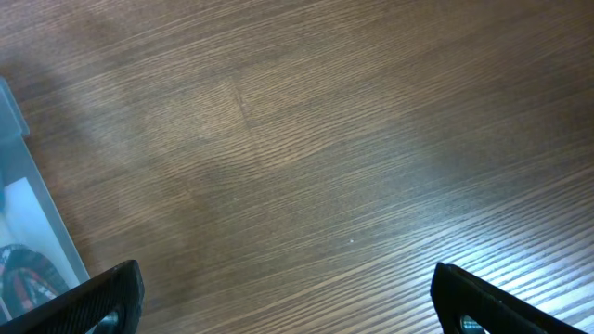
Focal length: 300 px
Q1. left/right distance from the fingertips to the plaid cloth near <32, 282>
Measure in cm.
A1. left by 22.2 cm

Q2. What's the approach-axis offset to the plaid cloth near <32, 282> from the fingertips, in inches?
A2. 4.5 in

